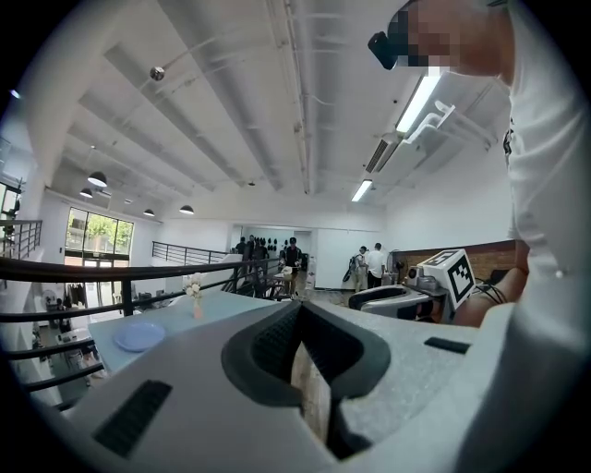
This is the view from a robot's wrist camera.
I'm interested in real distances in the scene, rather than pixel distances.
Point (325, 140) lies at a distance from point (219, 274) of about 13.2 feet.
Looking through the camera, point (392, 248) is about 13.1 feet away.
Point (295, 150) lies at roughly 10.0 feet from the camera.
From the viewpoint of this photo, point (206, 147) is 9.7 feet away.
The depth at point (219, 274) is 10.6 feet.
distance from point (392, 248) to point (247, 185) is roughly 18.8 feet
